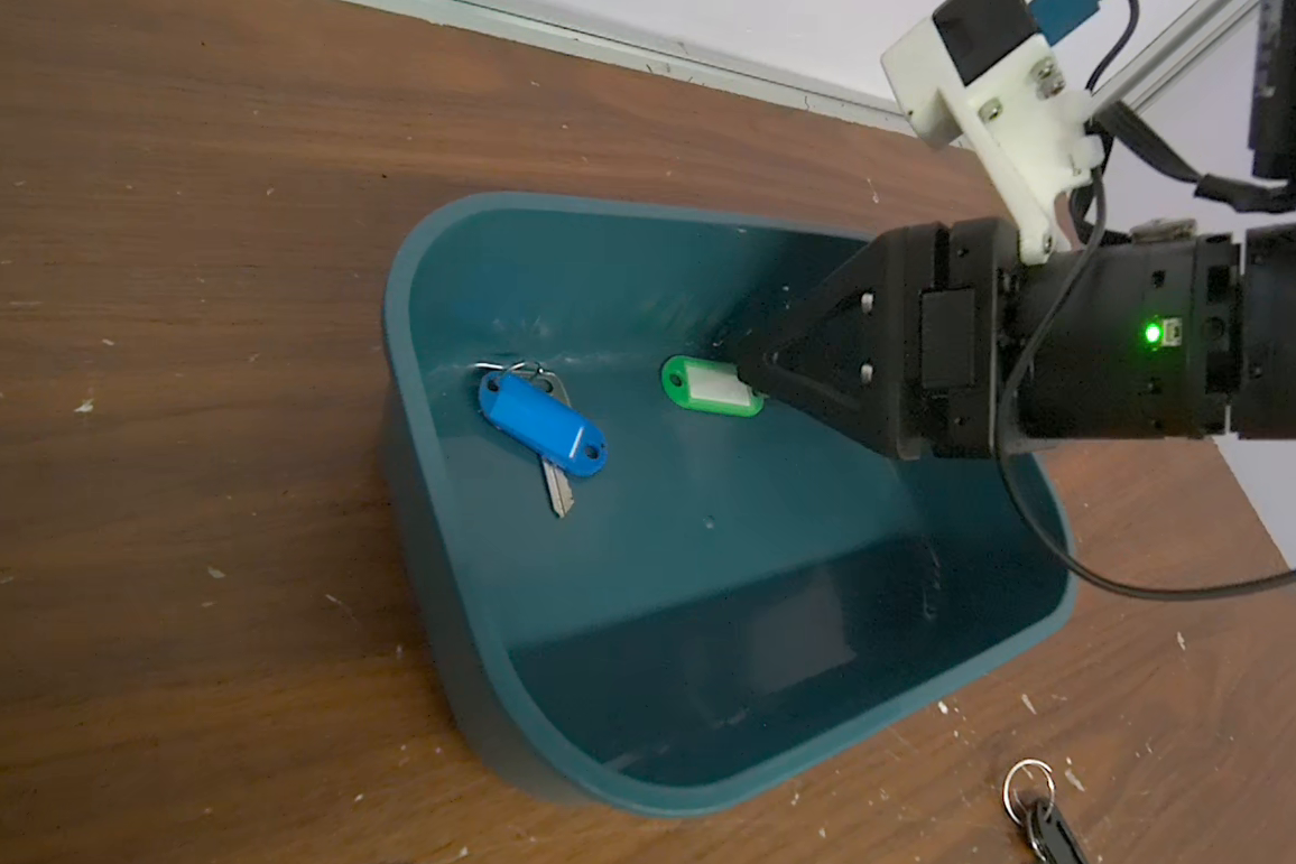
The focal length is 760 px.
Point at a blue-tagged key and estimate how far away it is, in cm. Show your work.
Position in the image: (552, 429)
Edges: (480, 382), (603, 463)
Apparent size = sqrt((603 - 480)**2 + (463 - 382)**2) = 147 px
True size ~ 5.0 cm
Distance from the camera = focal length * true size / apparent size = 760 * 5.0 / 147 = 25.9 cm
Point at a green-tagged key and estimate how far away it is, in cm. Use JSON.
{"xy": [701, 382], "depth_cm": 31.2}
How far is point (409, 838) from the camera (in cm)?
19.4
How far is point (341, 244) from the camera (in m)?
0.264
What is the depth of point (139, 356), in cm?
21.2
